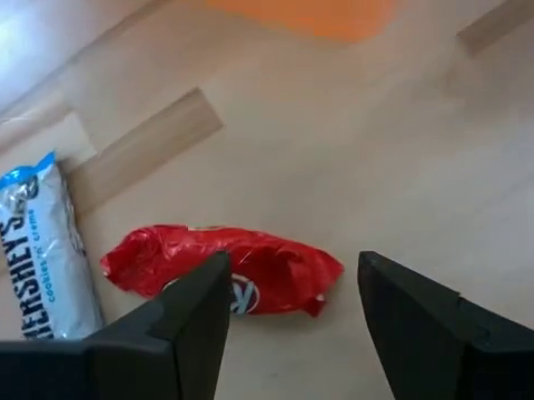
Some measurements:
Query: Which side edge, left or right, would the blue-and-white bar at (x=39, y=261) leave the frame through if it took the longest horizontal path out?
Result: Right
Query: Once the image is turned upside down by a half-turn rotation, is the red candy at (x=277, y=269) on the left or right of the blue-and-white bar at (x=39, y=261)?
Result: Left
